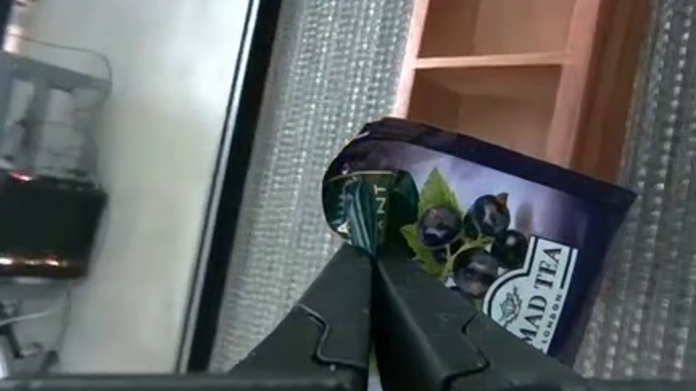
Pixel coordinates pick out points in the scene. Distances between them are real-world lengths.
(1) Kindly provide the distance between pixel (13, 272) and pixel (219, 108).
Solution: 128.7cm
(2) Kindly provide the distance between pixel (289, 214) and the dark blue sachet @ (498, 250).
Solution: 23.5cm
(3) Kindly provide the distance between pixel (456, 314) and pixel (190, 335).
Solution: 32.8cm
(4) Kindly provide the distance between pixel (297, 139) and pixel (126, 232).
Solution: 217.2cm
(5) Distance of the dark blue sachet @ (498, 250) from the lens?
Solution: 11.1cm
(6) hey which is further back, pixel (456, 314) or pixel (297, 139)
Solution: pixel (297, 139)
